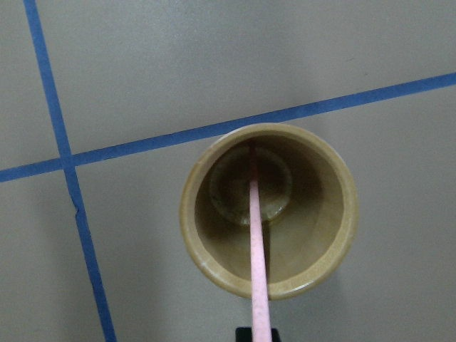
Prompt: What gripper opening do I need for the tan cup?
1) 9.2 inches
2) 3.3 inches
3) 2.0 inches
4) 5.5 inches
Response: 2)

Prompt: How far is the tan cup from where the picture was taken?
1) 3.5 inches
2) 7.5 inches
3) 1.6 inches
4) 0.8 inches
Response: 2)

